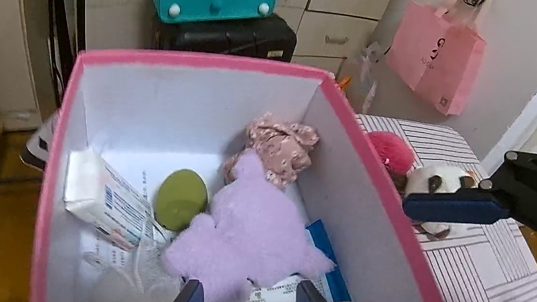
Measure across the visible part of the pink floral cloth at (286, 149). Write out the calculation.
True span ~ 5.2 cm
Edges: (262, 117), (302, 170)
Span in the image = sqrt((302 - 262)**2 + (170 - 117)**2) = 66 px
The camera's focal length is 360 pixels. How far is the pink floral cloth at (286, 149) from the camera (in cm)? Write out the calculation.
Distance from the camera = focal length * true span / span in the image = 360 * 5.2 / 66 = 28.4 cm
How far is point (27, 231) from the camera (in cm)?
91.7
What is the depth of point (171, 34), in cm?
75.0
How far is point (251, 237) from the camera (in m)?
0.23
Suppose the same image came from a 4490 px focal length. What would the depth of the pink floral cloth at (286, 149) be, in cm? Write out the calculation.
Distance from the camera = focal length * true span / span in the image = 4490 * 5.2 / 66 = 353.8 cm
